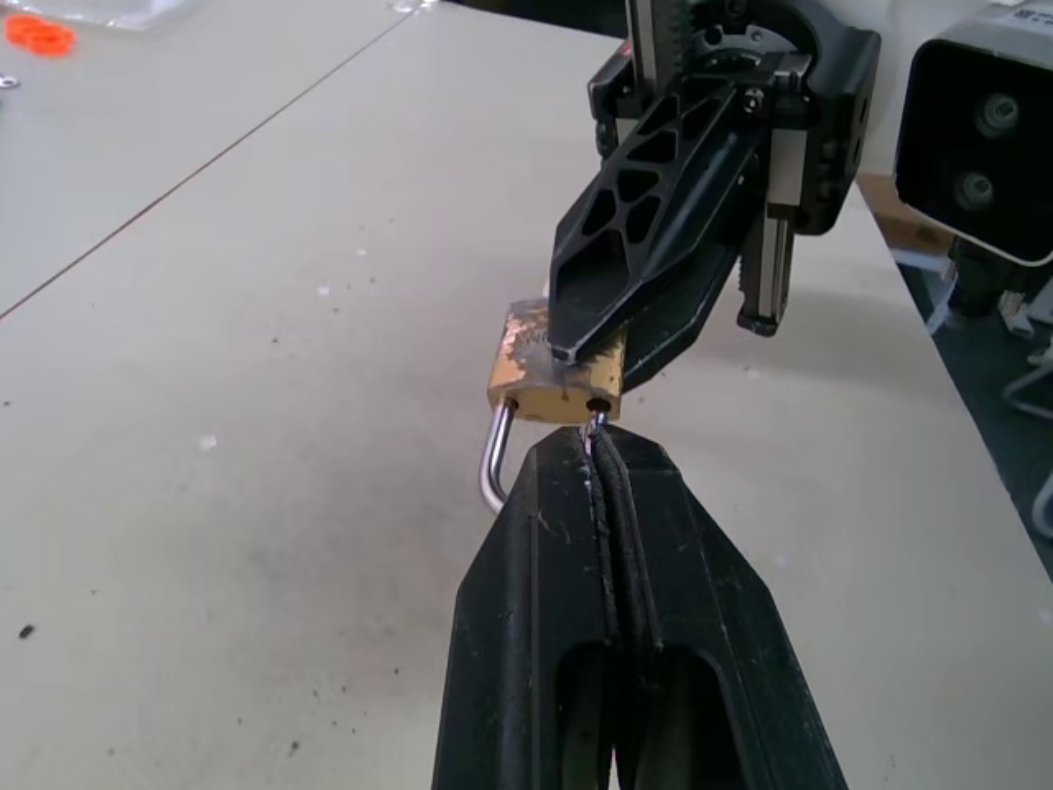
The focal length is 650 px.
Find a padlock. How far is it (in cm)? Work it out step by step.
Position in the image: (535, 387)
Edges: (491, 403), (619, 414)
Size in pixels = sqrt((619 - 491)^2 + (414 - 403)^2) = 128 px
True size: about 2.3 cm
Distance = focal length * true size / size in pixels = 650 * 2.3 / 128 = 11.7 cm
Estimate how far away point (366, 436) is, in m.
0.220
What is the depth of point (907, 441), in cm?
25.8
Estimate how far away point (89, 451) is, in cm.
19.9
